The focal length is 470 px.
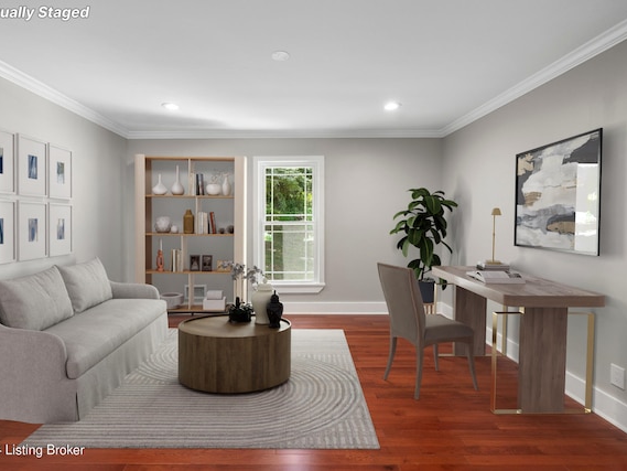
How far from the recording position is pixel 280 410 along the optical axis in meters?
3.09

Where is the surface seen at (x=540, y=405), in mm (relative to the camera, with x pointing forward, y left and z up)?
(3141, -1517, -1135)

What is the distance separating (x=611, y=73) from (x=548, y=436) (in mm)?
2323

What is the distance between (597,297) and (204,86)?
3479 mm

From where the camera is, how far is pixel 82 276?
13.7 ft

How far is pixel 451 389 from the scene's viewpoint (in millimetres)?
3548

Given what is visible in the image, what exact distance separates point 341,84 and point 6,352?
3217 millimetres

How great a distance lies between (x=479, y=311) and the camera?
434cm

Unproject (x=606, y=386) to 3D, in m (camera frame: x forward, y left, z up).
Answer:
(3.07, -1.91, -0.99)

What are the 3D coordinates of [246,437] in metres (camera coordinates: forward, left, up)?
(2.72, 0.39, -1.17)

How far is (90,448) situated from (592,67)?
3.97m

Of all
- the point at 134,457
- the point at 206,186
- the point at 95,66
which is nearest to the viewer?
the point at 134,457

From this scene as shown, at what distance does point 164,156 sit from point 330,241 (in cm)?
240

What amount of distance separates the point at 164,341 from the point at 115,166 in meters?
2.43

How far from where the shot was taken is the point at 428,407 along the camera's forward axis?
321 cm

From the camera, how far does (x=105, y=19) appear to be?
279 cm

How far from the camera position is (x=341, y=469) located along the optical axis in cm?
239

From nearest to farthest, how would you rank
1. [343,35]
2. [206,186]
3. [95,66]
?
1. [343,35]
2. [95,66]
3. [206,186]

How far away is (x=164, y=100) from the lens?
4.68 m

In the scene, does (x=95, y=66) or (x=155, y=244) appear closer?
(x=95, y=66)

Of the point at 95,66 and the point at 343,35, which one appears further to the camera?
the point at 95,66

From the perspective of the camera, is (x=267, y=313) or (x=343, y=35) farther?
(x=267, y=313)

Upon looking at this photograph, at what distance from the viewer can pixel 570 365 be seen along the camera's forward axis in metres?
3.51
